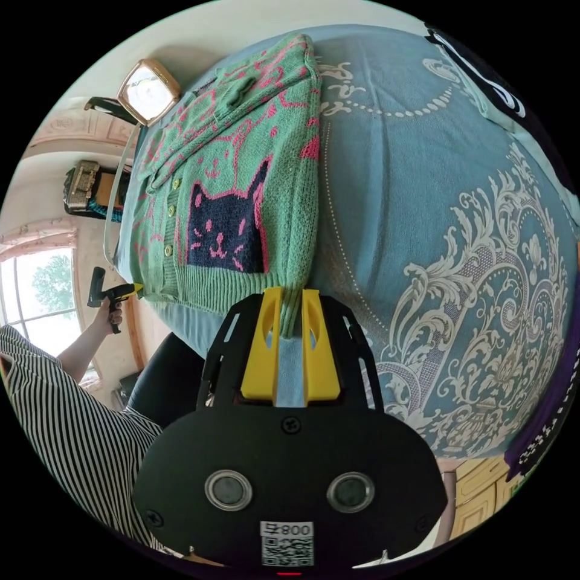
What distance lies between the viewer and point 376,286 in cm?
18.1

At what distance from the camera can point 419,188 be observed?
140 mm

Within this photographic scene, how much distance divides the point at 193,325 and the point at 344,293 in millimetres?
335

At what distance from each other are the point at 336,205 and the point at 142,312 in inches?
143.77

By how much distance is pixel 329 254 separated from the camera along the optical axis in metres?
0.20

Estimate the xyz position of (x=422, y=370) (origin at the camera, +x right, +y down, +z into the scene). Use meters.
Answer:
(0.162, 0.093, 0.161)

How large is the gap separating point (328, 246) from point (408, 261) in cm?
9.5

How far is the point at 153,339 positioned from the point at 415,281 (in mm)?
3328

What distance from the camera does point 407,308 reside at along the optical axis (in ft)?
0.55

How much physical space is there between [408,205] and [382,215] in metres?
0.04

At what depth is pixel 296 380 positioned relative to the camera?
0.24m

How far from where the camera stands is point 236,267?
9.38 inches

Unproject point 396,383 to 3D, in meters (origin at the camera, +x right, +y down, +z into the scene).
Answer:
(0.136, 0.115, 0.177)

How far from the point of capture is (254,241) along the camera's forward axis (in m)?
0.21

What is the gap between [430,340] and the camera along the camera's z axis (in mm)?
156

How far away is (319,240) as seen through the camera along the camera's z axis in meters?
0.20

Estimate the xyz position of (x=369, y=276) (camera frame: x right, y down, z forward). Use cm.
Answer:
(9.0, -2.2, 18.3)

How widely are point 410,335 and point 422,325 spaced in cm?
1.8
